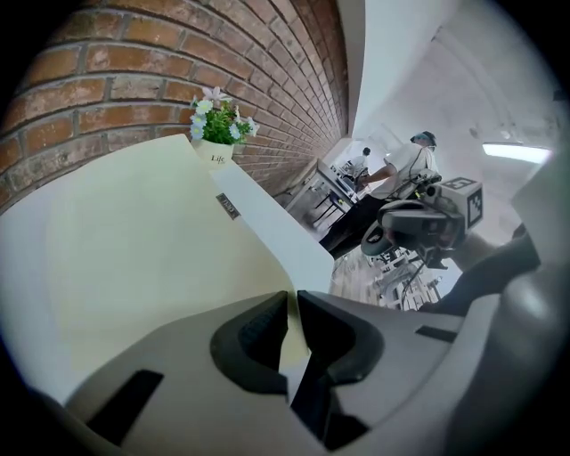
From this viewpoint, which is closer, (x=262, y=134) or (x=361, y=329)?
(x=361, y=329)

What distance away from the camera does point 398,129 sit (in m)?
1.94

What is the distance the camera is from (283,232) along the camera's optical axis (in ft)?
1.20

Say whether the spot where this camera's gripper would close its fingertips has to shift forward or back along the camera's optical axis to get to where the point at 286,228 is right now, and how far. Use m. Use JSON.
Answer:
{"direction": "forward", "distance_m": 0.275}

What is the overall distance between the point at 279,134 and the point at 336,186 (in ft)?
2.88

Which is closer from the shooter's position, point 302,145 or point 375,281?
point 302,145

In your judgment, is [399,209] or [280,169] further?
[280,169]

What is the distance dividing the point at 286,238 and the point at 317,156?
204.8 cm

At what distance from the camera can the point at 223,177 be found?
344 mm

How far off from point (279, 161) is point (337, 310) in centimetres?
114.9

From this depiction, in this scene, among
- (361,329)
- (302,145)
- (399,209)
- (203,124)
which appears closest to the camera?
(361,329)

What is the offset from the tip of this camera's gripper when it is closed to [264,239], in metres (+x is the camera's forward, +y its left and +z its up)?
(0.200, 0.065, 0.026)

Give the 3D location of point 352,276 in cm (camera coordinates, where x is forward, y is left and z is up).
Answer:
(211.3, -109.4, -84.6)

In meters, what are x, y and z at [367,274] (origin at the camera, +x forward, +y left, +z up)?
(2.444, -1.613, -0.971)

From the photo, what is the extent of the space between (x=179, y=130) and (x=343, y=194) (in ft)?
4.76

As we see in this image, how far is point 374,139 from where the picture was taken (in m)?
2.41

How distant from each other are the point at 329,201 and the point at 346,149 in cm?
118.0

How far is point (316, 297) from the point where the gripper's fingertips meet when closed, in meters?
0.02

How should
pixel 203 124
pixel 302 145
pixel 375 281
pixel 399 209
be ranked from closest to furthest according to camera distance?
pixel 399 209 → pixel 203 124 → pixel 302 145 → pixel 375 281

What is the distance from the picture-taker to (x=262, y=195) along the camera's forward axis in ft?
1.34

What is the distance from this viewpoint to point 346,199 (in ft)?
4.67

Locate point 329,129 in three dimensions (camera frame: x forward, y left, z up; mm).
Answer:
(1319, -468, 1136)

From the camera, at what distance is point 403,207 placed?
18.5 cm

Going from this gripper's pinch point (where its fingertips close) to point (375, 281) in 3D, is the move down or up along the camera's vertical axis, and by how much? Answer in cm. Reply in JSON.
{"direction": "down", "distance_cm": 112.2}

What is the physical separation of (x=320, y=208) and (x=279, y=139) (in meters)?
2.10

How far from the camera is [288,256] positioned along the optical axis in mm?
326

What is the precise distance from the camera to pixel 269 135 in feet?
2.13
